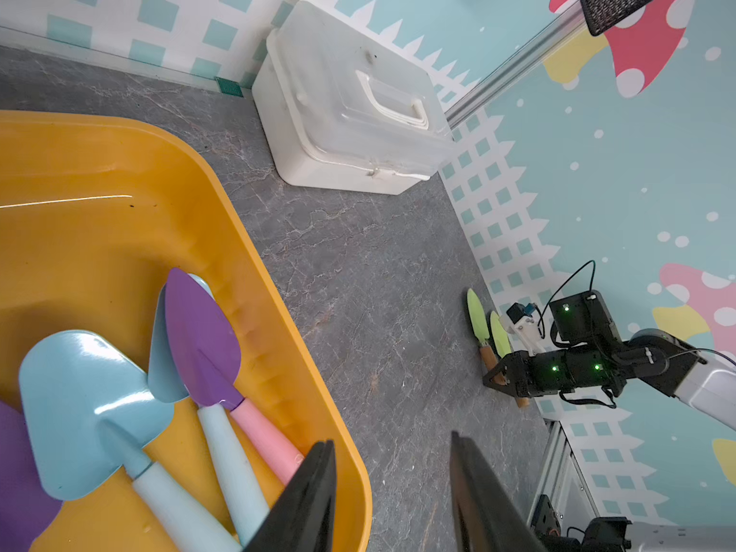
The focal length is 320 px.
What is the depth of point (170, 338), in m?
0.236
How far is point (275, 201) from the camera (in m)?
0.387
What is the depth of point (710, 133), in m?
0.536
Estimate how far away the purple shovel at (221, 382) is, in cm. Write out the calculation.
Actual size ≈ 16.2 cm
Edge pixels: (166, 282), (268, 465)
Apparent size = √((268 - 166)² + (465 - 282)²) = 210 px
Distance from the camera = focal length · actual size / apparent size = 320 · 16.2 / 210 = 24.7 cm
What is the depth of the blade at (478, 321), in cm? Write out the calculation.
Actual size ≈ 11.1 cm
Edge pixels: (470, 289), (484, 345)
Apparent size = √((484 - 470)² + (345 - 289)²) = 58 px
Distance from the camera = focal length · actual size / apparent size = 320 · 11.1 / 58 = 61.2 cm
